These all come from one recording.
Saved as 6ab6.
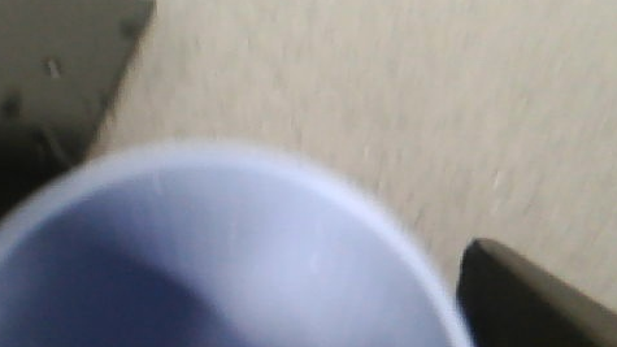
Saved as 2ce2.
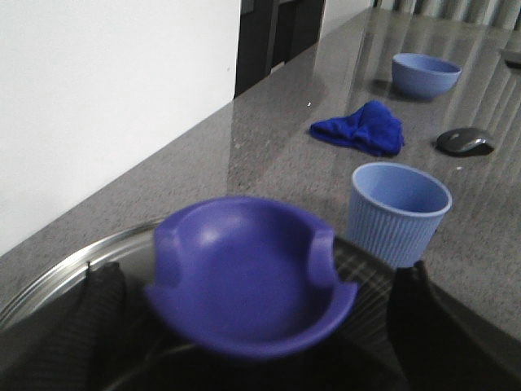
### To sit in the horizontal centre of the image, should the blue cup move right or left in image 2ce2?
left

